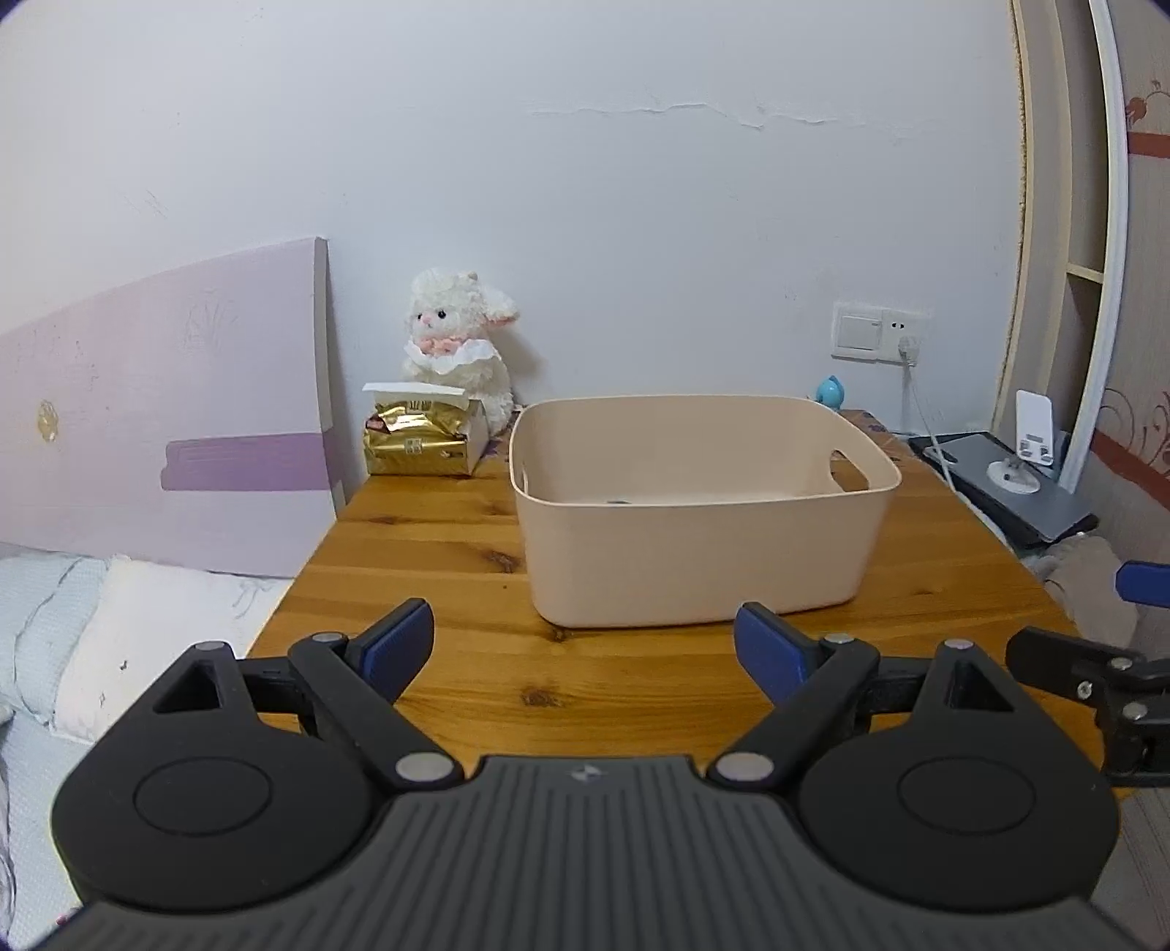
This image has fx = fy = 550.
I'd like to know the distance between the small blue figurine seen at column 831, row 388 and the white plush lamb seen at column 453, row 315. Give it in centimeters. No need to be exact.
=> 55 cm
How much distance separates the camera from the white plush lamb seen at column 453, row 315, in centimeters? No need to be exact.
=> 68 cm
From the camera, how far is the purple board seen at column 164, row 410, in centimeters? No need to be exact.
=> 73 cm
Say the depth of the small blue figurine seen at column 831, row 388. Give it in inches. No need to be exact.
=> 30 in
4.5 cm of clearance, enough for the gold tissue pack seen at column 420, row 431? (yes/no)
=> no
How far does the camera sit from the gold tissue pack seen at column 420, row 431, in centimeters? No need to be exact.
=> 63 cm
